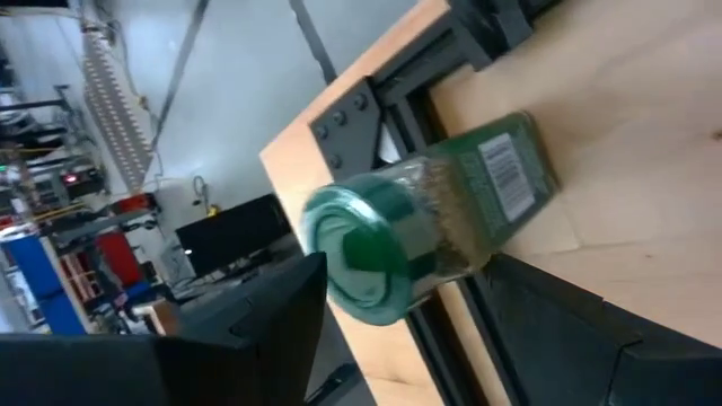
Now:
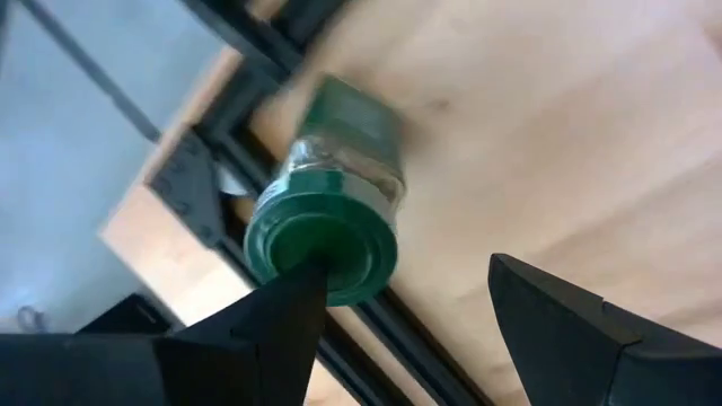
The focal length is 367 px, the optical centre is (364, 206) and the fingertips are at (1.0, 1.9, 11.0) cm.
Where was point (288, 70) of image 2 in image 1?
[508, 44]
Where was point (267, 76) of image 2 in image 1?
[476, 43]
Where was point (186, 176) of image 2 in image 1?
[346, 129]
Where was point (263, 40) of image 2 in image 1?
[489, 0]
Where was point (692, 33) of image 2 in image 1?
out of view
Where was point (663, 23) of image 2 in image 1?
out of view
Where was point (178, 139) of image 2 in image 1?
[349, 86]
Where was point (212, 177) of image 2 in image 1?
[376, 138]
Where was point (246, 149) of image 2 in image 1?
[416, 118]
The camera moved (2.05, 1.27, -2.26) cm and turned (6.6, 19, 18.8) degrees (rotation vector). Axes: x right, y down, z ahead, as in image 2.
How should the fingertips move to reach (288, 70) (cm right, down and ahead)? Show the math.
Match in image 1: (508, 44)
Lens distortion: small
With the camera's turn undone = (508, 44) rotated by (-6.6, -19, -18.8) degrees = (331, 83)
Shift in x = 331 - 288 = 43 px
Pixels from centre = 331 - 364 = -33 px
Depth = (focal length · move right - pixels from centre · move ahead) / shift = (367 · 2.05 - (-33) · (-2.26)) / 43 = (752.35 - 74.58) / 43 = 677.77 / 43 = 15.8 cm
Right of the camera = (x - centre x) · depth / focal length = (288 - 364) · 15.8 / 367 = -3.3 cm
Down from the camera = (y - centre y) · depth / focal length = (70 - 206) · 15.8 / 367 = -5.9 cm
From the fingertips = (right, down, depth) - fingertips = (-3.3, -5.9, 15.8) - (1.0, 1.9, 11.0) = (-4.3, -7.8, 4.8) cm
Between the fingers? no
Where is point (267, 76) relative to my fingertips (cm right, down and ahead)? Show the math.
Match in image 1: (476, 43)
Lens distortion: small
With the camera's turn undone = (476, 43) rotated by (-6.6, -19, -18.8) degrees = (303, 88)
Shift in x = 303 - 267 = 36 px
Pixels from centre = 303 - 364 = -61 px
Depth = (focal length · move right - pixels from centre · move ahead) / shift = (367 · 2.05 - (-61) · (-2.26)) / 36 = (752.35 - 137.86) / 36 = 614.49 / 36 = 17.1 cm
Right of the camera = (x - centre x) · depth / focal length = (267 - 364) · 17.1 / 367 = -4.5 cm
Down from the camera = (y - centre y) · depth / focal length = (76 - 206) · 17.1 / 367 = -6.1 cm
From the fingertips = (right, down, depth) - fingertips = (-4.5, -6.1, 17.1) - (1.0, 1.9, 11.0) = (-5.5, -8.0, 6.1) cm
Between the fingers? no
